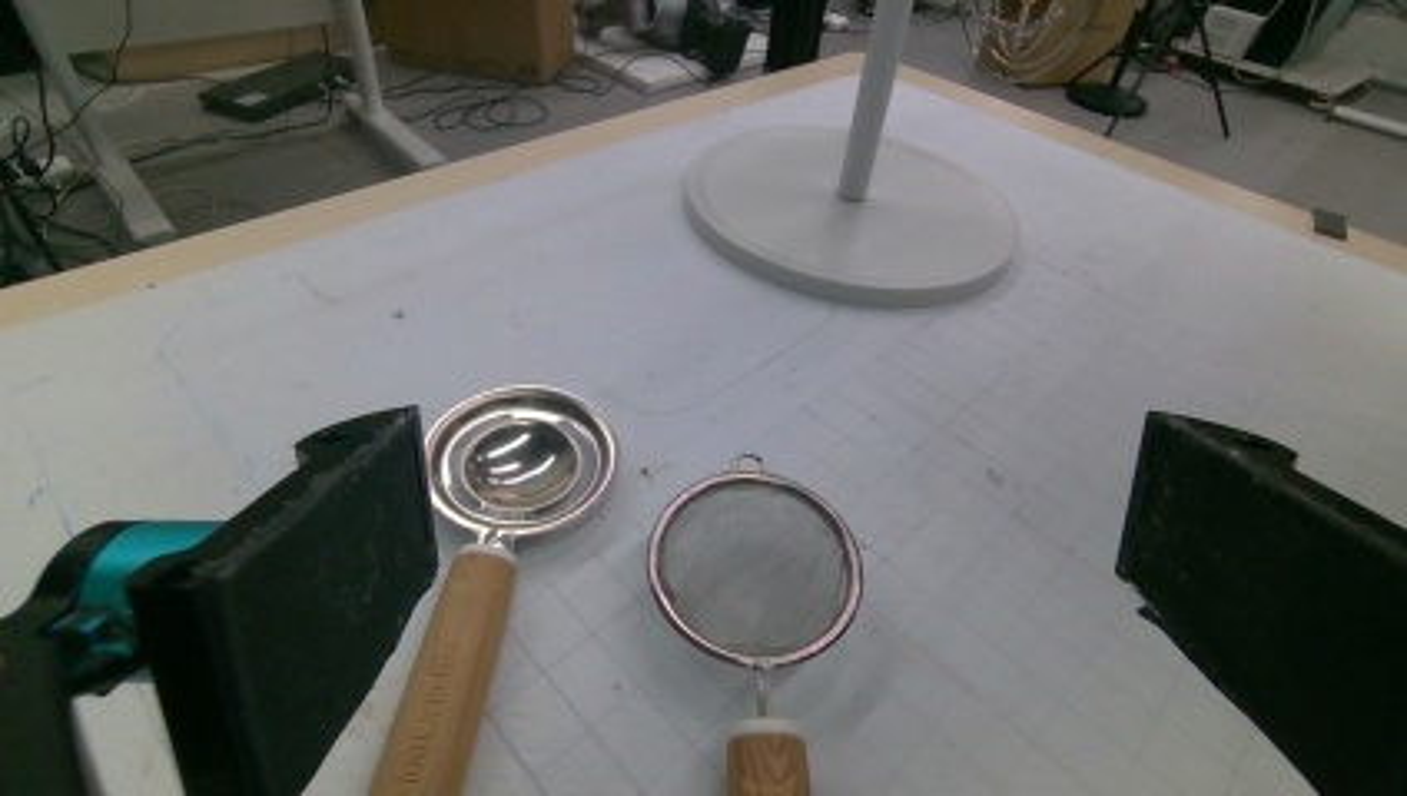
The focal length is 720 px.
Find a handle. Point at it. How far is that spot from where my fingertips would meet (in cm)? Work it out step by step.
Where the fingertips would meet: pixel (769, 437), depth ~ 11.2 cm
Handle: pixel (426, 754), depth ~ 18.6 cm
Ahead = object depth - fingertip depth = 18.6 - 11.2 = 7.4 cm
Right of the fingertips ~ -8.2 cm
Down from the fingertips ~ 8.7 cm
Distance = sqrt(ahead**2 + right**2 + down**2) = sqrt(7.4**2 + (-8.2)**2 + 8.7**2) = 14.1 cm
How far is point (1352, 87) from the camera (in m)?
2.636
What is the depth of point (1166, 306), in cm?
41.1
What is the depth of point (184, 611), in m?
0.054
